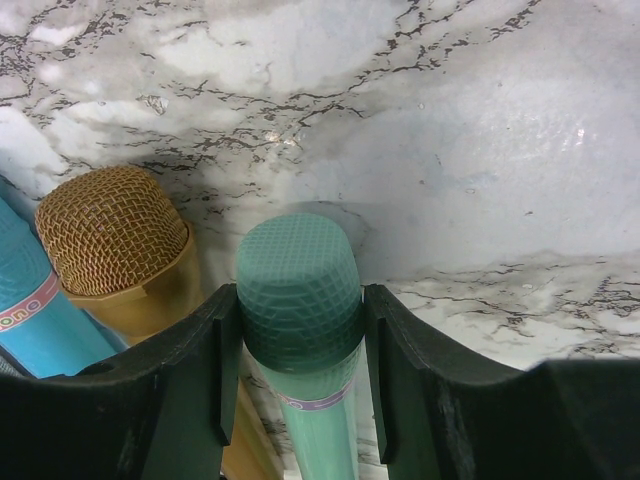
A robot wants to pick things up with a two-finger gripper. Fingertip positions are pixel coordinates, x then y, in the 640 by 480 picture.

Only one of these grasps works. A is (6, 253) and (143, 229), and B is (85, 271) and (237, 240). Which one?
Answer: B

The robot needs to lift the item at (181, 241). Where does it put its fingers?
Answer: [[69, 140], [192, 317]]

